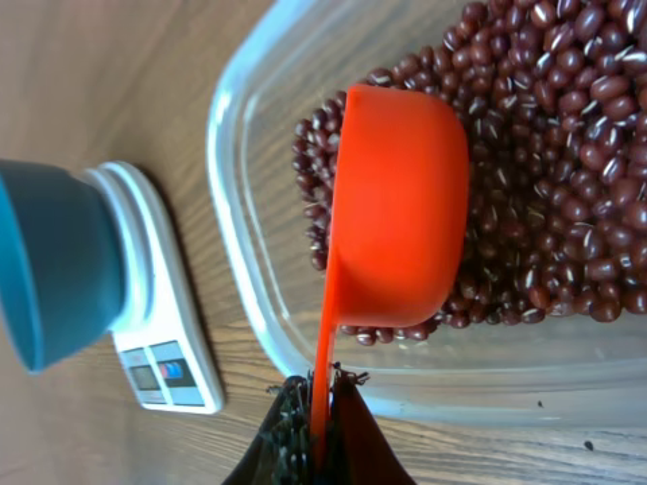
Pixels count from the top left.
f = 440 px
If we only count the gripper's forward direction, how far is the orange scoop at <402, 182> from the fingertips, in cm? 2.2
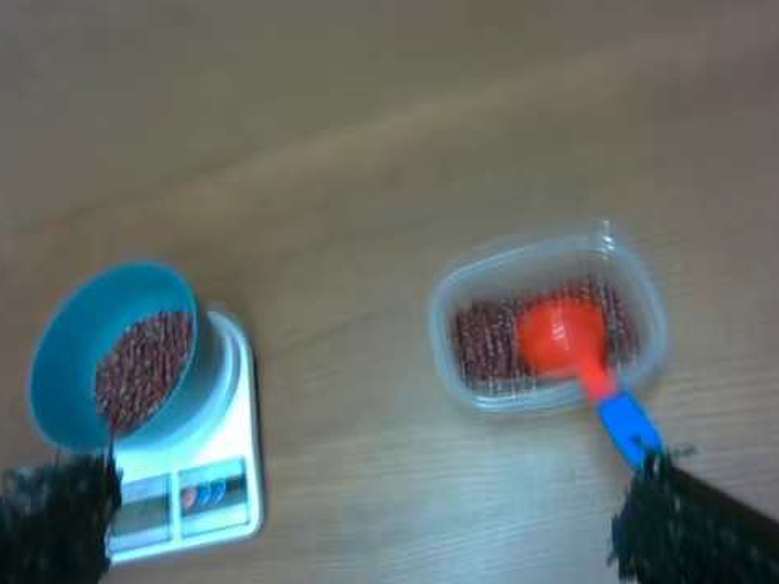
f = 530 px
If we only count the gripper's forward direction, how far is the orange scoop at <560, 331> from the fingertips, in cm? 26.6
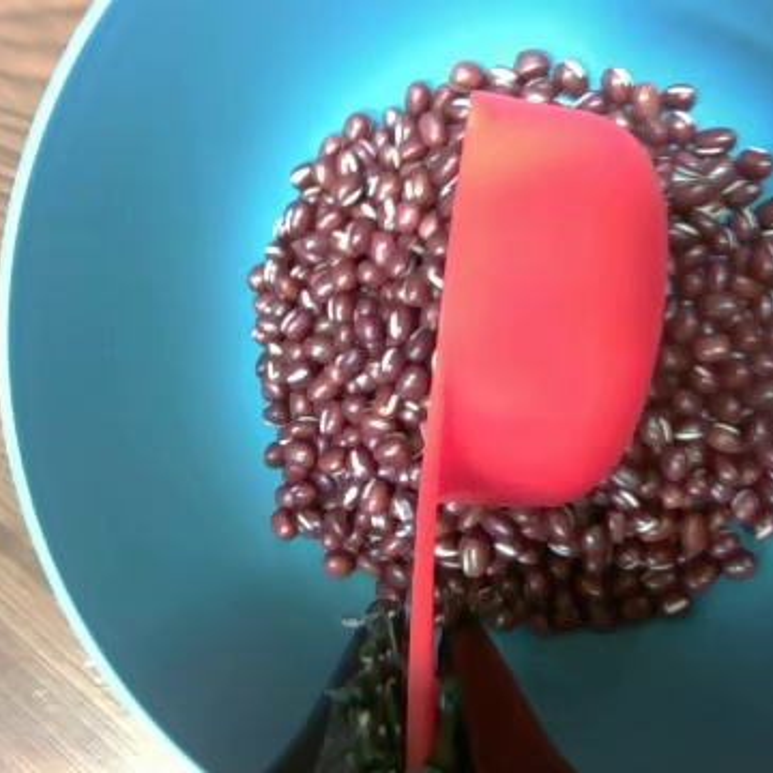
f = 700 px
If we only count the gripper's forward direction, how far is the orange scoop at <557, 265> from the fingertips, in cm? 2.9
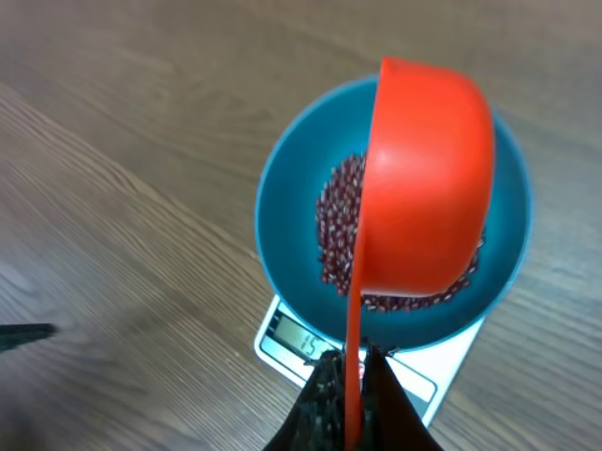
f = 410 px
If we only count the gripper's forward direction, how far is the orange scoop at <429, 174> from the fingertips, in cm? 2.5
